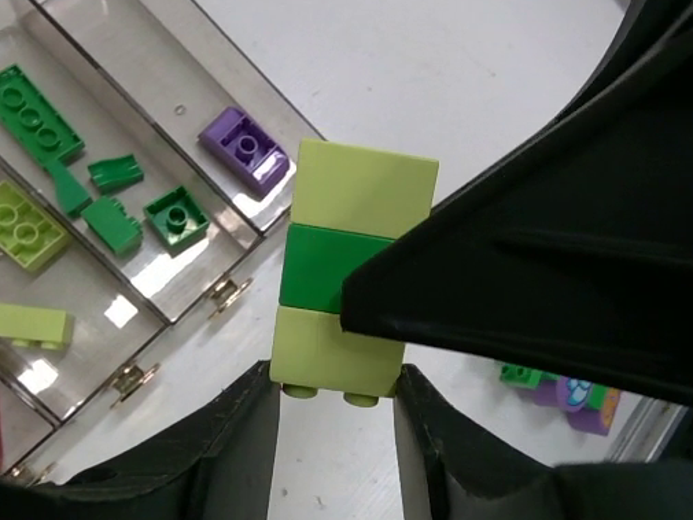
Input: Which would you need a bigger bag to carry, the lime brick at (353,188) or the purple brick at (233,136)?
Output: the purple brick
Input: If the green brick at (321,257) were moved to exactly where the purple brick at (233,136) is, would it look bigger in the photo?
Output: no
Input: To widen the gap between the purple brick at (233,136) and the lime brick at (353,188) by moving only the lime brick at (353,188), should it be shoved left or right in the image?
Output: right
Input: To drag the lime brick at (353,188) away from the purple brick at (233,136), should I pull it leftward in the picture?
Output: no
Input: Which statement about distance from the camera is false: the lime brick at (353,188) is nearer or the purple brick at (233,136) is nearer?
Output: the purple brick is nearer
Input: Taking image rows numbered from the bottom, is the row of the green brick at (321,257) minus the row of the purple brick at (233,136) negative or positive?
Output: negative
